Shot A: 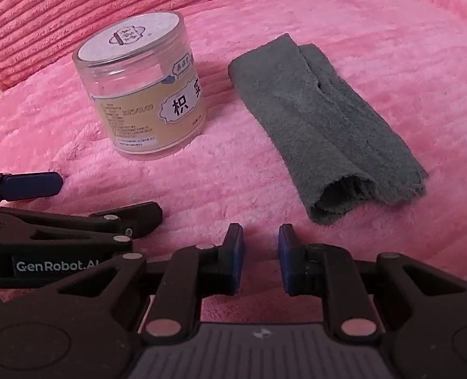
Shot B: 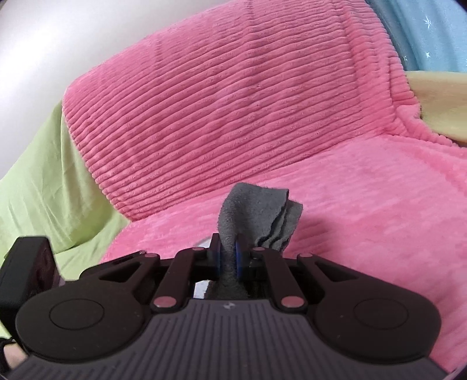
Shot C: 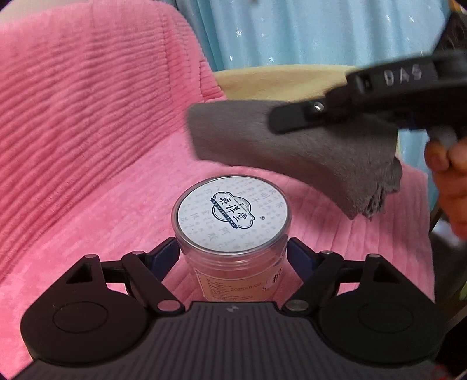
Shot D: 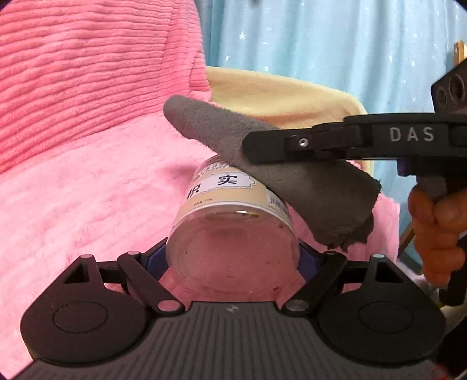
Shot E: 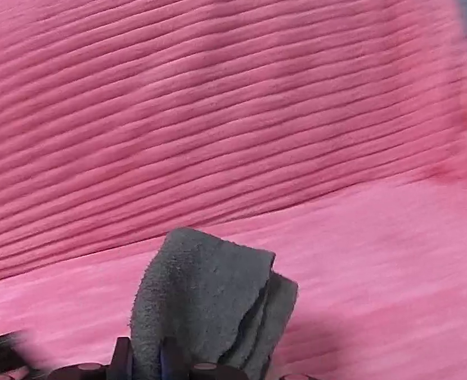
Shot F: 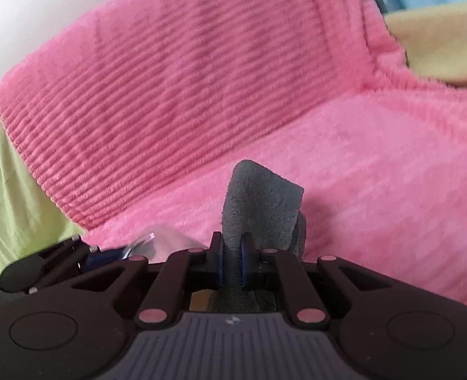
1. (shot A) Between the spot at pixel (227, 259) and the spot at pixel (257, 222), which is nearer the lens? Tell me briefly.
The spot at pixel (227, 259), by the look of it.
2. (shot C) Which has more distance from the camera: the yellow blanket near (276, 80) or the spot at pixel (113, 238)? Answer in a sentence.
The more distant is the yellow blanket near (276, 80).
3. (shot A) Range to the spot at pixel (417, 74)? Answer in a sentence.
The depth is 23.6 cm.
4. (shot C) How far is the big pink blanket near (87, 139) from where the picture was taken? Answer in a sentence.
The big pink blanket near (87, 139) sits about 37.4 cm away.
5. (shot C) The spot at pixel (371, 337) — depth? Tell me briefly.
Approximately 4.3 cm.
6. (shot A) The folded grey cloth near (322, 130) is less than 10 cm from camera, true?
No
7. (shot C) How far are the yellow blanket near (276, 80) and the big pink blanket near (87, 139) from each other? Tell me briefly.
Just about 45.3 cm.
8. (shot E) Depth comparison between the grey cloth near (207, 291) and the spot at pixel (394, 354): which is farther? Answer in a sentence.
It's the spot at pixel (394, 354).
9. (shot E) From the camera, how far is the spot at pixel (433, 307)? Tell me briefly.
Estimated at 27.4 cm.
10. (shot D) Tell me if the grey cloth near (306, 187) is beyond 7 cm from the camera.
Yes
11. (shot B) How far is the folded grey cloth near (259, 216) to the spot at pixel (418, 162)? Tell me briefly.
Looks like 31.7 cm.
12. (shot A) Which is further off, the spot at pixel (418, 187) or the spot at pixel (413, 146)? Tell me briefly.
The spot at pixel (413, 146).
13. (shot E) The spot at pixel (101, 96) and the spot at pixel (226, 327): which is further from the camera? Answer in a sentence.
The spot at pixel (101, 96) is more distant.
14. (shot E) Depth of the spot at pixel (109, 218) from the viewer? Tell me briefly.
Around 51.3 cm.
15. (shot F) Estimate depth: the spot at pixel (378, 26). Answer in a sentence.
It's about 38.4 cm away.
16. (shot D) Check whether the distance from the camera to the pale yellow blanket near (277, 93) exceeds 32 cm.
Yes
